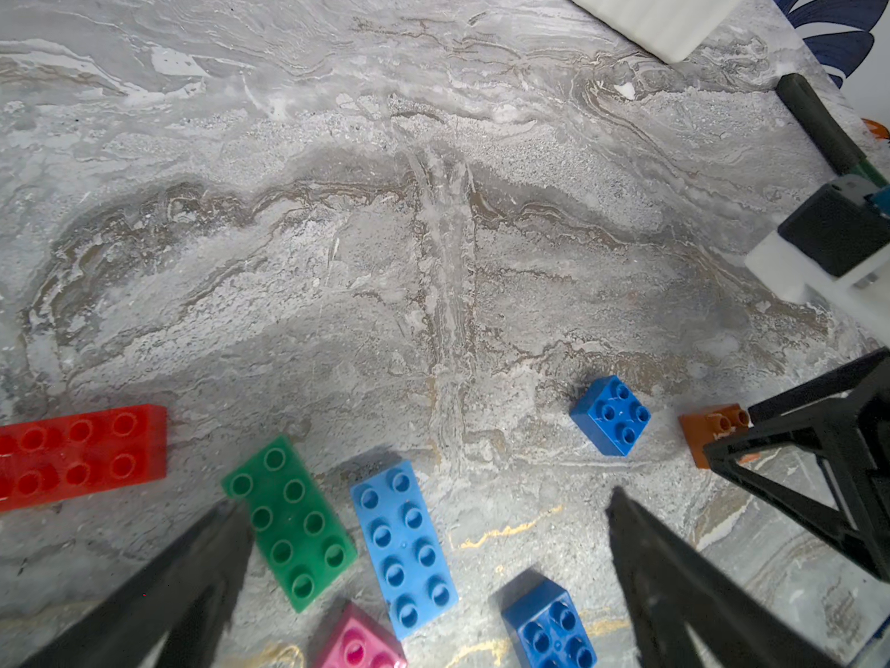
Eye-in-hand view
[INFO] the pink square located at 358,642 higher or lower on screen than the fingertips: Lower
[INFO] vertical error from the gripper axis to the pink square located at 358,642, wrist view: Down by 4.1 inches
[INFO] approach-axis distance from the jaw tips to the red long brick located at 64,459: 2.2 inches
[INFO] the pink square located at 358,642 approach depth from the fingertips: 0.9 inches
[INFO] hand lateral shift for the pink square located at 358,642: Left by 1.2 inches
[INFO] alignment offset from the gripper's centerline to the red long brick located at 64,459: Left by 6.1 inches, then down by 1.6 inches
